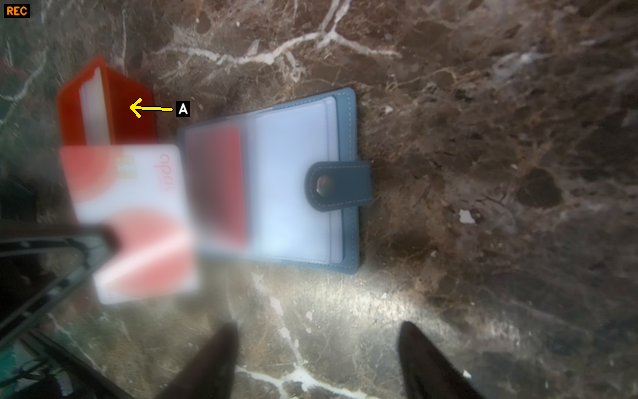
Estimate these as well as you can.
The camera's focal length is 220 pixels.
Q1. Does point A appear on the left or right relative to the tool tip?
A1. Left

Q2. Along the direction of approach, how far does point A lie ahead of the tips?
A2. 0.152 m

